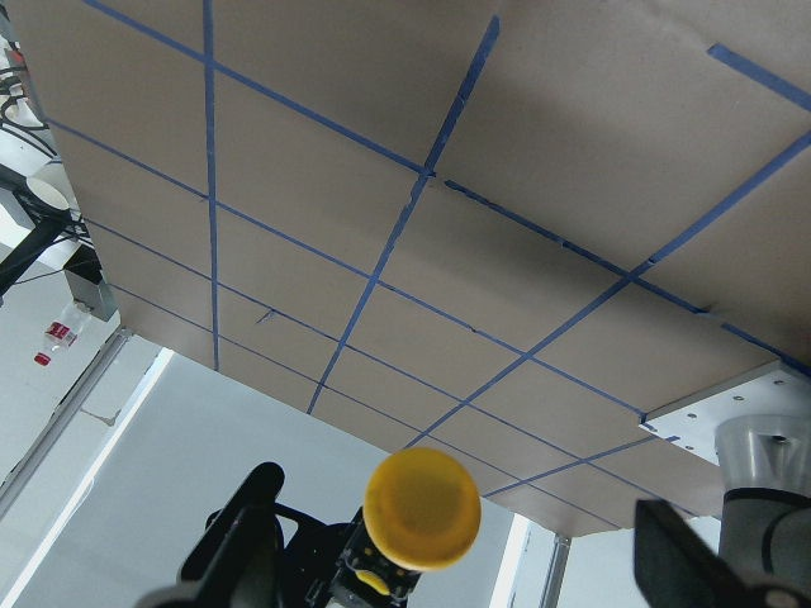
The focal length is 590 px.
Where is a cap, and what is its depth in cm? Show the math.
Pixel: (421, 503)
Edge pixels: (421, 447), (421, 570)
Span in the image = 570 - 447 = 123 px
Physical span ≈ 4.0 cm
Distance from the camera = focal length * physical span / span in the image = 590 * 4.0 / 123 = 19.2 cm
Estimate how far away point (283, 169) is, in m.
0.676
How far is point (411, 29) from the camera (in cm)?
47.1
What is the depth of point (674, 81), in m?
0.428
